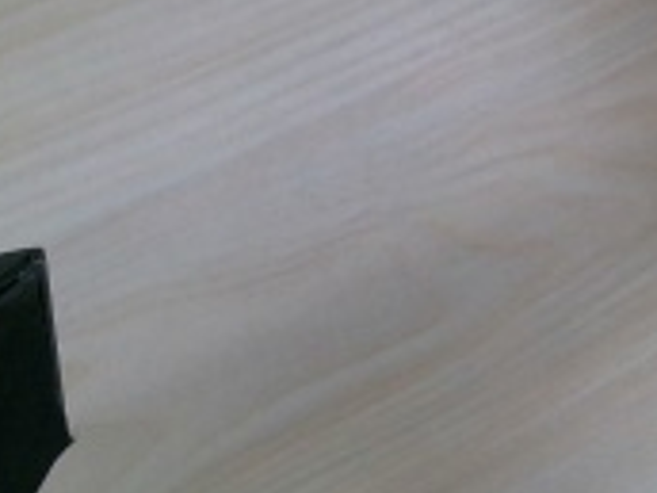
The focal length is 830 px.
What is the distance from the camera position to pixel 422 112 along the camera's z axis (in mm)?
212

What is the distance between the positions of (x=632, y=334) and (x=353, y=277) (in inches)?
2.72

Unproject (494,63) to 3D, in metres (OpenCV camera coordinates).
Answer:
(0.043, -0.048, 0.212)

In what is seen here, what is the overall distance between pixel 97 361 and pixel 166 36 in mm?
86

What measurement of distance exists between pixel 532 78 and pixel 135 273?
11.2 cm

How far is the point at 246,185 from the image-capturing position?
0.213 metres

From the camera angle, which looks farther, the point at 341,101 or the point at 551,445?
the point at 341,101

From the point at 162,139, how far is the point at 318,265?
0.173 ft

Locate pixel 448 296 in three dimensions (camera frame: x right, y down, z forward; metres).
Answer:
(0.030, 0.012, 0.203)

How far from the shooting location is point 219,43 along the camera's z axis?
0.221 metres

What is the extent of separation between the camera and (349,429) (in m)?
0.200

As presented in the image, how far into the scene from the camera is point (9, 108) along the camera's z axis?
0.224 meters

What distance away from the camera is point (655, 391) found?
0.633ft

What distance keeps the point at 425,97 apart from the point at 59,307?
10.7 cm

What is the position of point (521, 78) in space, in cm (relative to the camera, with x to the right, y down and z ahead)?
(5.0, -4.3, 21.0)

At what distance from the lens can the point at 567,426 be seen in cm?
19.4

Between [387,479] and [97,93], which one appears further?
[97,93]

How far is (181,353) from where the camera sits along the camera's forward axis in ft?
0.681

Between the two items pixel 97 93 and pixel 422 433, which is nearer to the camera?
pixel 422 433

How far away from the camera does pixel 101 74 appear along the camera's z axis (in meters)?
0.223

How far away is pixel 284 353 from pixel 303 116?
61 mm
